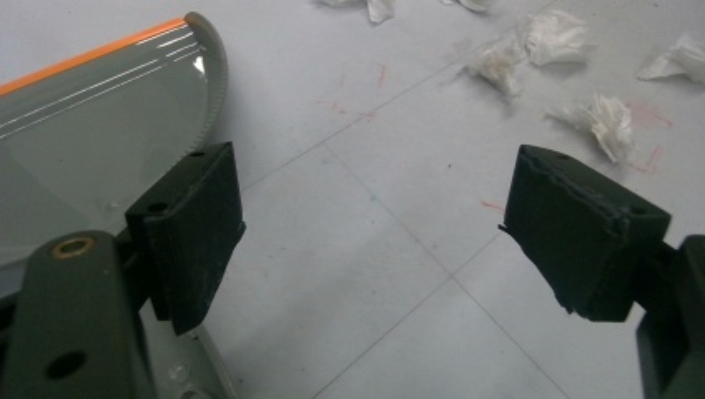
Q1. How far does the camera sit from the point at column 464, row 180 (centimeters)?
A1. roughly 17.9 centimeters

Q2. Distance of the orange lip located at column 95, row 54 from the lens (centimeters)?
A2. roughly 21.5 centimeters

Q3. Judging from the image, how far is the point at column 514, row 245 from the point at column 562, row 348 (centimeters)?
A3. roughly 4.5 centimeters

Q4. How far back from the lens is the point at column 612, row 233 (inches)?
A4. roughly 2.7 inches

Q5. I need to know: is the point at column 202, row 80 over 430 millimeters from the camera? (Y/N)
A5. N

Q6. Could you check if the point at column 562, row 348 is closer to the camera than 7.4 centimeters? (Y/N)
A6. N

